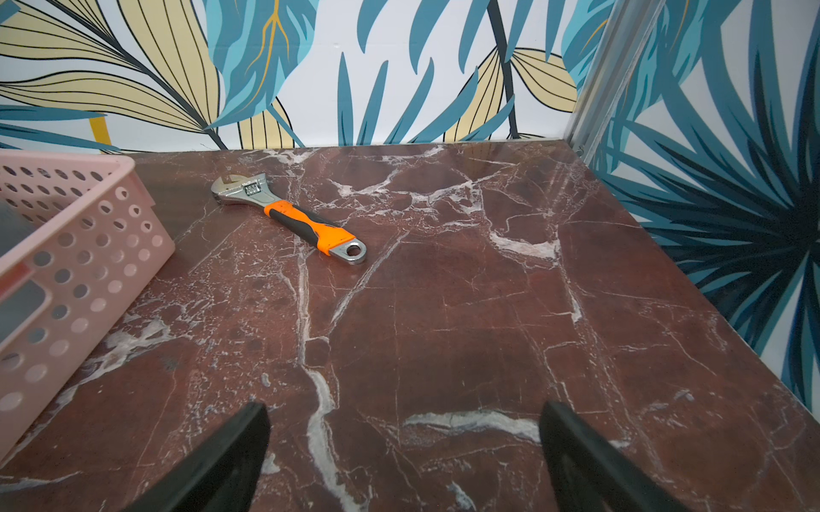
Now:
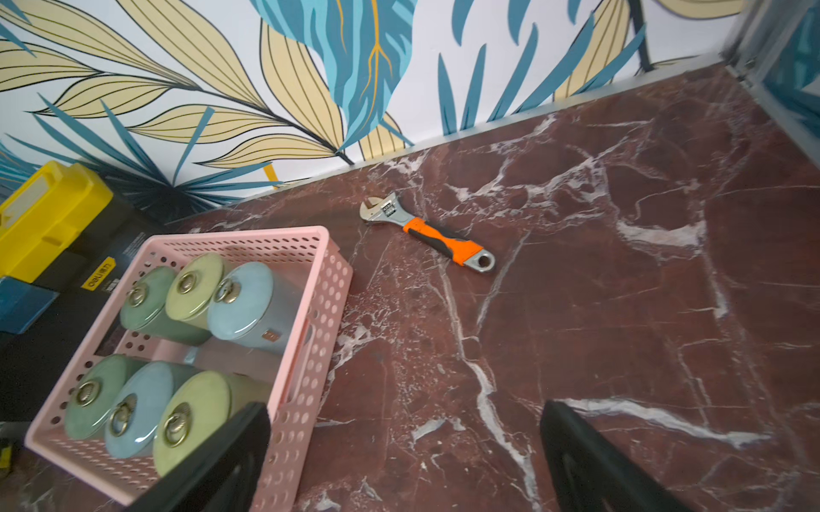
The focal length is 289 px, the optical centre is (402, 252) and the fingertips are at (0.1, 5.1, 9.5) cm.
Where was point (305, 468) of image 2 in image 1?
out of view
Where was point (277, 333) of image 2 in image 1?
out of view
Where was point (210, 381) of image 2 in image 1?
out of view
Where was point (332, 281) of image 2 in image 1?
[123, 242]
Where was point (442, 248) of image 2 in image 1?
[307, 233]
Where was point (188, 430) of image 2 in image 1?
out of view
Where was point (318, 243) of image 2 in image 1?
[110, 178]
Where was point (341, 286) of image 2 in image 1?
[144, 258]
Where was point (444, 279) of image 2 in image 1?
[301, 269]
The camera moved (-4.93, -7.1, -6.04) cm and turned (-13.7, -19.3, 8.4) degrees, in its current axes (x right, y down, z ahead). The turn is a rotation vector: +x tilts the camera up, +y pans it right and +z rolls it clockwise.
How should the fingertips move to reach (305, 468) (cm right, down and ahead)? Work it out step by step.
Match in image 1: out of view, so can't triangulate
Depth: about 28.7 cm
Right of the camera: about -9.7 cm
Down from the camera: about 20.1 cm
From the fingertips = (right, down, depth) - fingertips = (-9.7, 20.1, 28.7) - (0.1, 5.1, 9.5) = (-9.8, 15.0, 19.2) cm
Is that point where the fingertips would close? no
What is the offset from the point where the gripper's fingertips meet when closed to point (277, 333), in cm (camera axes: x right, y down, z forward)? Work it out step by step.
Match in image 1: out of view, so can't triangulate
Depth: about 30.9 cm
Right of the camera: about -13.4 cm
Down from the camera: about 8.1 cm
From the fingertips = (right, down, depth) - fingertips = (-13.4, 8.1, 30.9) - (0.1, 5.1, 9.5) = (-13.5, 3.0, 21.4) cm
Is that point where the fingertips would close? no
